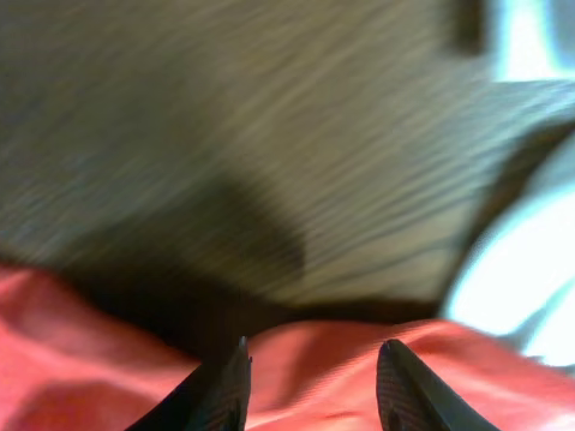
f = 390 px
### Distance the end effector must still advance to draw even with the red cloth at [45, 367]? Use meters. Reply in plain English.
The approach depth from the fingertips to the red cloth is about 0.034 m.

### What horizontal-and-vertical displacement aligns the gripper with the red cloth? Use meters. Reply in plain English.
For a straight-on approach to the red cloth, shift the end effector 0.099 m left and 0.039 m down.

